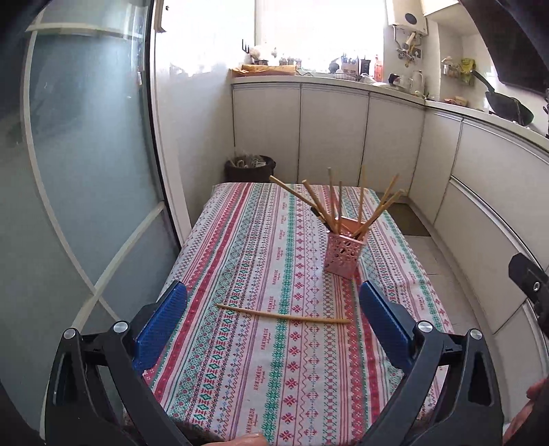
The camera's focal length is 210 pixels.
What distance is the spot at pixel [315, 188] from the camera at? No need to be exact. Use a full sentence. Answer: The range from the camera to the spot at pixel [315, 188] is 76 cm.
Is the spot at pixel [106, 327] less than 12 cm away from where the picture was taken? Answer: No.
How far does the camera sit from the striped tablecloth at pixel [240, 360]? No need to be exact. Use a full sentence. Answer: Looking through the camera, the striped tablecloth at pixel [240, 360] is about 27 cm away.
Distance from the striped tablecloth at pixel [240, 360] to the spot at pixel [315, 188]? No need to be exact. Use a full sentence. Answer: The direct distance between the spot at pixel [315, 188] and the striped tablecloth at pixel [240, 360] works out to 63 cm.
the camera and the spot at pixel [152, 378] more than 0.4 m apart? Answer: No.
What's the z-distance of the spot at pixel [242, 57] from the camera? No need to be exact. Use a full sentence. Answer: Relative to the camera, the spot at pixel [242, 57] sits at a depth of 112 cm.
